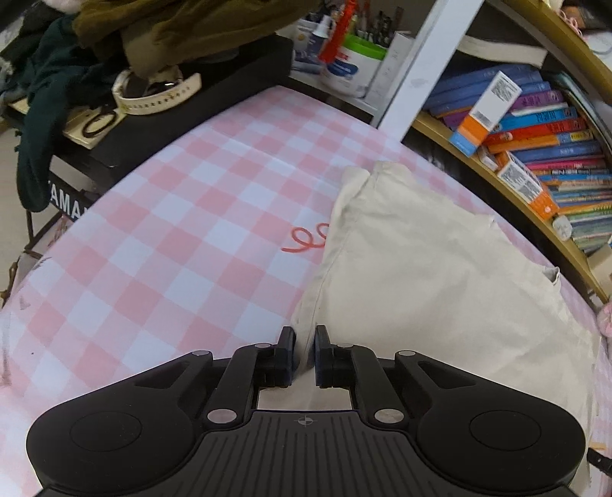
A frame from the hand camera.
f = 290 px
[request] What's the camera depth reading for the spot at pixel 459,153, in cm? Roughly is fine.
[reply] 38
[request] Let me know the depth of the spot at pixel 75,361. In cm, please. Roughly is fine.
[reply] 13
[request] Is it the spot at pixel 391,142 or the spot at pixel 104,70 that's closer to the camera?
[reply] spot at pixel 104,70
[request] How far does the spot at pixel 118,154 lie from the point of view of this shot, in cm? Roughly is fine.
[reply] 21
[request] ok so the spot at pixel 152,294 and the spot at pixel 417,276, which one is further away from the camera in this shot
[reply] spot at pixel 417,276
